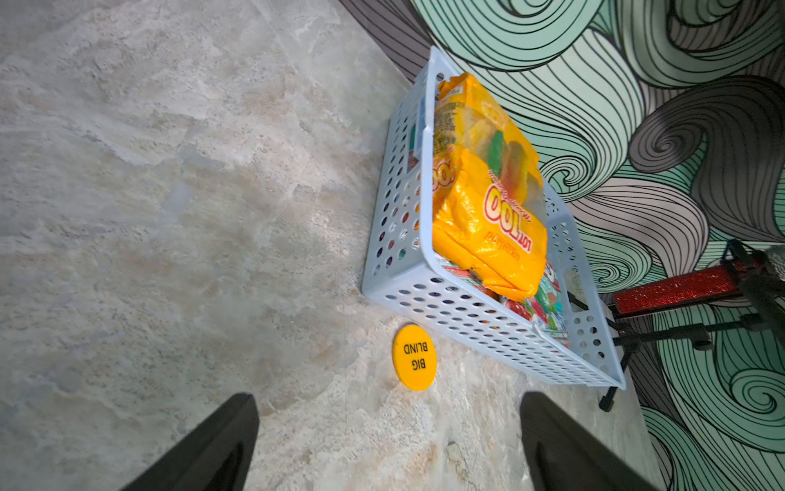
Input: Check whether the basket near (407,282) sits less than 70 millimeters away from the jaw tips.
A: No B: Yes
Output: A
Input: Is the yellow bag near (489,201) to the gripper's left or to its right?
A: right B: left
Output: A
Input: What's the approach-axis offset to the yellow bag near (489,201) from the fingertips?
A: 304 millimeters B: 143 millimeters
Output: B
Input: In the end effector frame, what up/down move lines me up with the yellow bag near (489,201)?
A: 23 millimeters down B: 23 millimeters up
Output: B
